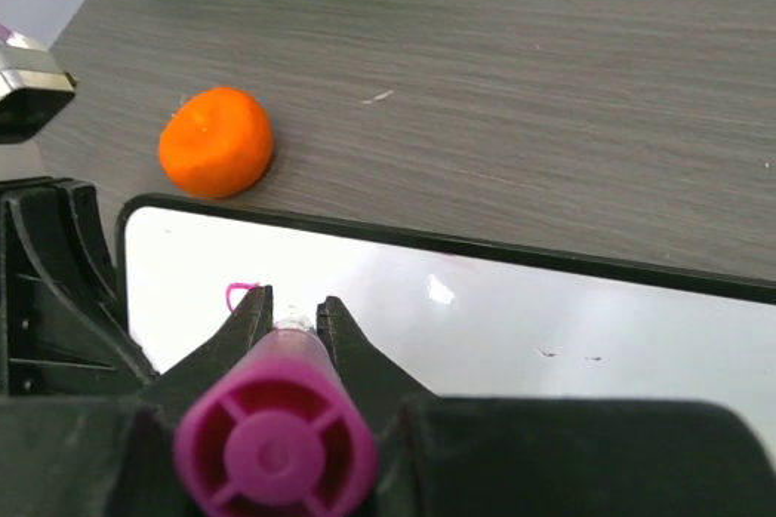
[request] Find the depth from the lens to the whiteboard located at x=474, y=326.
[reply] around 18.9 cm
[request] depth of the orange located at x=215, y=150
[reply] around 39.1 cm
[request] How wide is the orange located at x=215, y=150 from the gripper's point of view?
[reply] around 8.1 cm
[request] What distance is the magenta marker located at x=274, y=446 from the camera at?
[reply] around 4.8 cm
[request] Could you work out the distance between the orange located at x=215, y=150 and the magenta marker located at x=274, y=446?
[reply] around 35.6 cm
